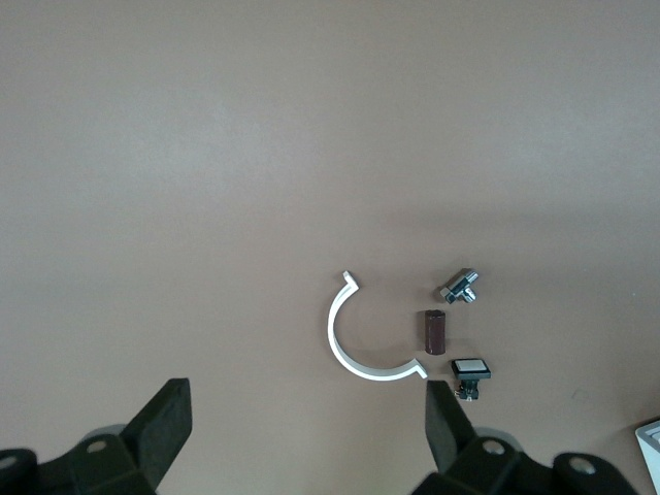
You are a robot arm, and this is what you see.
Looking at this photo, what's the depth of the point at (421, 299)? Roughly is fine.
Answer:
about 60 centimeters
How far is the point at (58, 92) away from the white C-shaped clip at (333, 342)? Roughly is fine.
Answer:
about 53 centimeters
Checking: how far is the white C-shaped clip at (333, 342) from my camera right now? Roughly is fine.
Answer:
about 59 centimeters
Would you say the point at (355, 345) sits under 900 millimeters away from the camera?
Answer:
yes
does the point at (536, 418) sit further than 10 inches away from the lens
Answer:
yes
